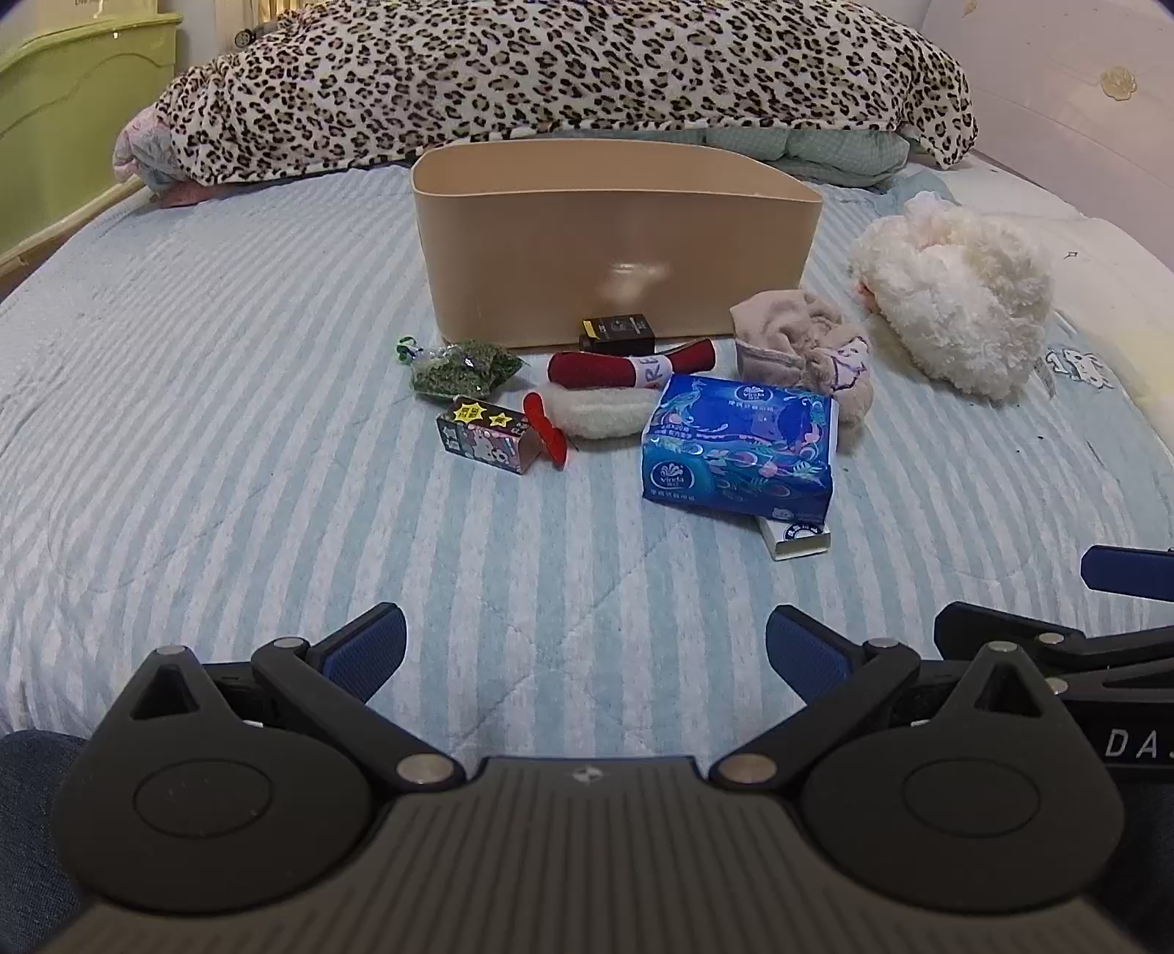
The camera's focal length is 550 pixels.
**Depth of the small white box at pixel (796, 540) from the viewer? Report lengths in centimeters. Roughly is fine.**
It's 25 centimeters away.

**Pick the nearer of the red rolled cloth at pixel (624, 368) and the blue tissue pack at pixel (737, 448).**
The blue tissue pack, I think.

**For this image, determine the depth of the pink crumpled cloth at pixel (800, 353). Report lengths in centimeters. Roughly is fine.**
29 centimeters.

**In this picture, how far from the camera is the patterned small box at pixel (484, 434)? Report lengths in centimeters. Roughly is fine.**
Estimated at 28 centimeters.

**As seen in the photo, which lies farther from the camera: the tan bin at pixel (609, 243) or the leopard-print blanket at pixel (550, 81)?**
The farther one is the leopard-print blanket.

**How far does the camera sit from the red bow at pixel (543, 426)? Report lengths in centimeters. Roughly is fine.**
Depth: 28 centimeters.

